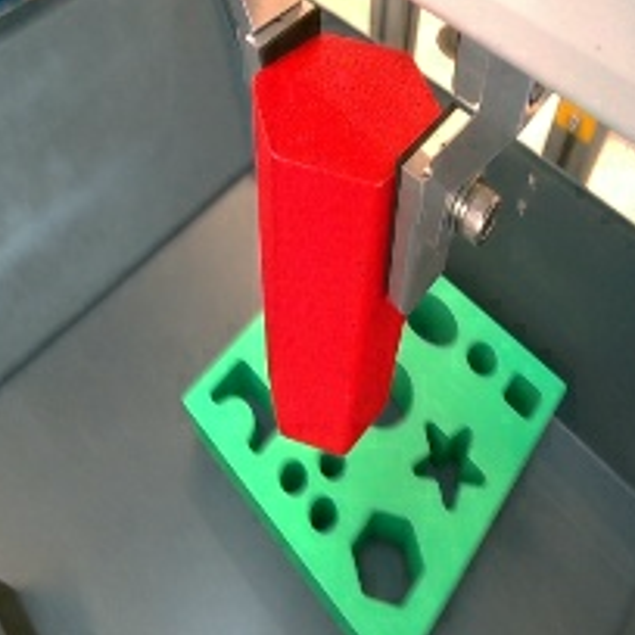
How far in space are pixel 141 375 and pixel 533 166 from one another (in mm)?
383

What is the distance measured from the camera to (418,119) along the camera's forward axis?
119mm

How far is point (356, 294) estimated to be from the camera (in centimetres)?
12.8

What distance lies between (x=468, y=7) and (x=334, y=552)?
0.326 meters

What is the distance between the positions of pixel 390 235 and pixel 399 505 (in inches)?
11.14

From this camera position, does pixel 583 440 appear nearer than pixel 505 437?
No

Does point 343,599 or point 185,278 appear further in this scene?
point 185,278

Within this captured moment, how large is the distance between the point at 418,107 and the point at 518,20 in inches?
2.13

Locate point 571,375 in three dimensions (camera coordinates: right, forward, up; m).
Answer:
(0.225, 0.427, -0.038)

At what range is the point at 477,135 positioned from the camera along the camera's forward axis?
0.103m

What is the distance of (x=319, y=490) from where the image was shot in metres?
0.376

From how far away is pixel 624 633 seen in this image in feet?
1.206

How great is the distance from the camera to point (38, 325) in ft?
1.618

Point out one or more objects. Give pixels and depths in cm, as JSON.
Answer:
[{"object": "green board", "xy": [362, 487], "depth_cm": 37.6}]

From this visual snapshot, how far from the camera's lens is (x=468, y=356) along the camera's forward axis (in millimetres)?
437

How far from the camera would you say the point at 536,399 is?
414 mm

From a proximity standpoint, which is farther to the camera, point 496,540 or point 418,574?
point 496,540

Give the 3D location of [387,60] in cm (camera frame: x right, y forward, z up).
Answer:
(1.9, 13.4, 5.3)
